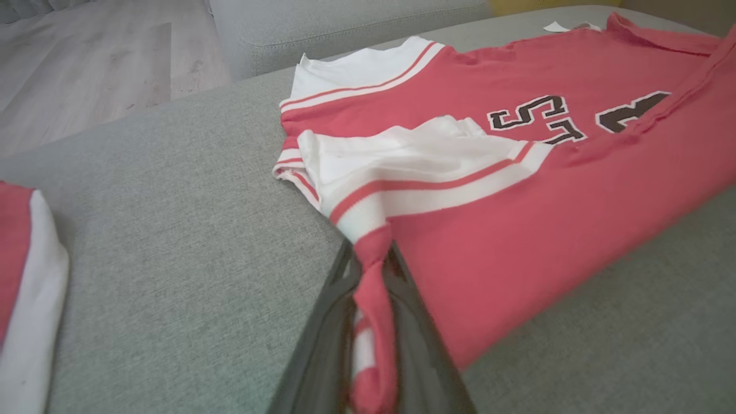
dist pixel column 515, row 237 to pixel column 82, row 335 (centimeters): 20.8
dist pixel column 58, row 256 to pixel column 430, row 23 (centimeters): 63.2
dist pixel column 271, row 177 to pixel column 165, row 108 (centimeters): 18.5
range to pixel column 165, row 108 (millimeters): 272
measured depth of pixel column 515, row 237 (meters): 0.129
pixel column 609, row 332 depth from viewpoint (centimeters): 12.2
